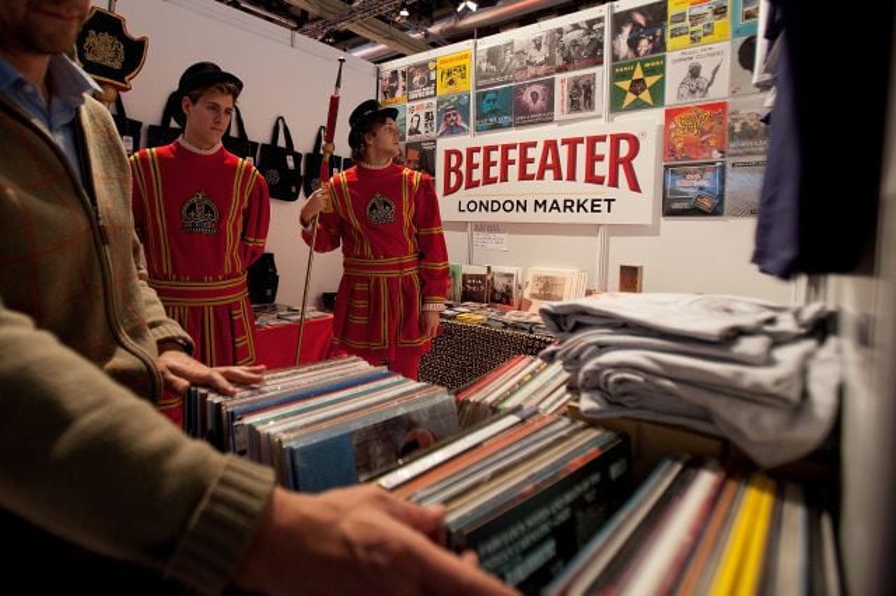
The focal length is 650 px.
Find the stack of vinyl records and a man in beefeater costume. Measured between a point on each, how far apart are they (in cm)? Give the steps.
Stack of vinyl records: at (709, 540), depth ≈ 81.3 cm
Man in beefeater costume: at (203, 218), depth ≈ 223.0 cm
Gap in the image plane ≈ 129.6 cm
Depth gap = 223.0 − 81.3 = 141.7 cm
Total distance = √(gap in the image plane² + depth gap²) = √(129.6² + 141.7²) = 192.0 cm
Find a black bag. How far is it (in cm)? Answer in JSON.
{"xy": [282, 164], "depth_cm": 337.2}
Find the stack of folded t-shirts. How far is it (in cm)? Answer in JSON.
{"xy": [703, 365], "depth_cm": 91.0}
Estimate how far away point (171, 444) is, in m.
0.751
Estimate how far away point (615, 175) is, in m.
2.776
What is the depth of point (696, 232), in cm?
259.1
